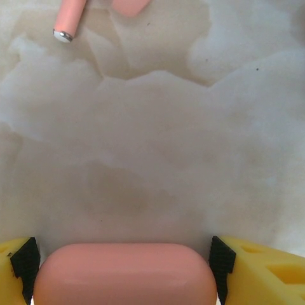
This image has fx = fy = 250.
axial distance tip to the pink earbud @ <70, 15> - 1.3 centimetres
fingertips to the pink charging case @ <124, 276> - 1.9 centimetres
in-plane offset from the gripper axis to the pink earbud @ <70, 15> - left 1.6 centimetres and up 7.8 centimetres
